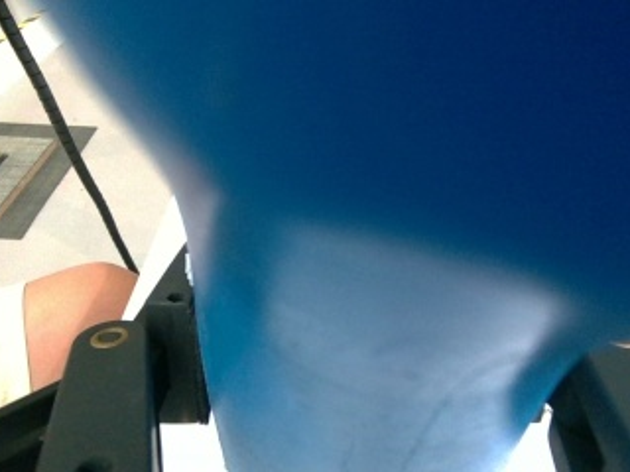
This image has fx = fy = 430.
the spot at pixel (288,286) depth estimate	5.7cm
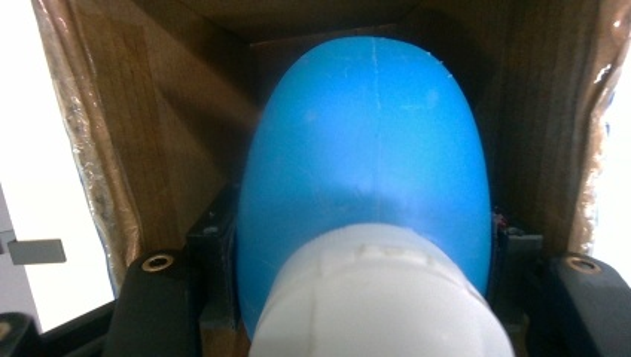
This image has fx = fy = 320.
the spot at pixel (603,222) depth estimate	23.9cm
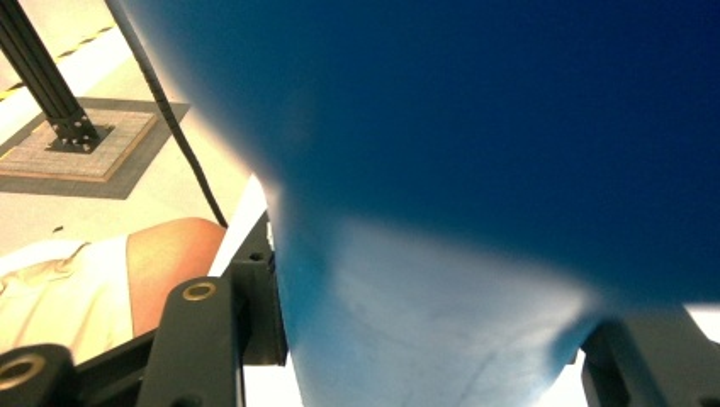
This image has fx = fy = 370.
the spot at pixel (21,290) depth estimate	25.0cm
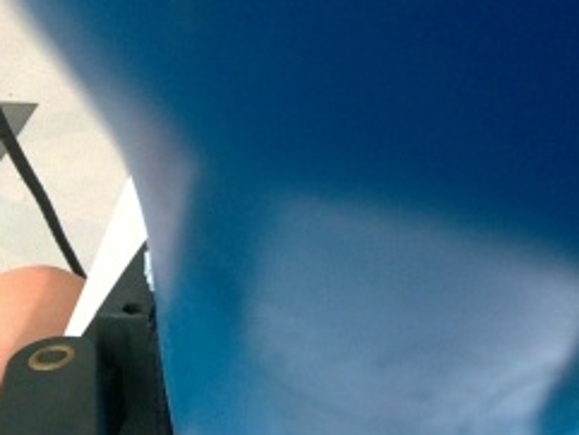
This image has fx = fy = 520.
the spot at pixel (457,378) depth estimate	6.0cm
